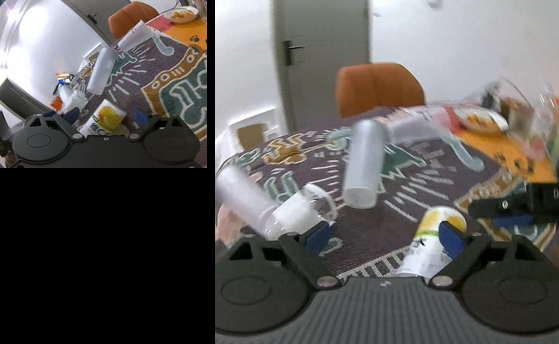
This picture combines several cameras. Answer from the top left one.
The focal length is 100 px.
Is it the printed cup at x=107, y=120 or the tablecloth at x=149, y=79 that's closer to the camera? the printed cup
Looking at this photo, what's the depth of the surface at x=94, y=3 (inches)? ~45.6 in
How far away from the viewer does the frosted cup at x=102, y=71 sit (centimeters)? ~32.8 cm
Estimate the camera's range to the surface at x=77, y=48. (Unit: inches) ~65.7 in
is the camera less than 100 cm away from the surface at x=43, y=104 nope
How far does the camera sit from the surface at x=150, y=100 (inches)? ~7.4 in
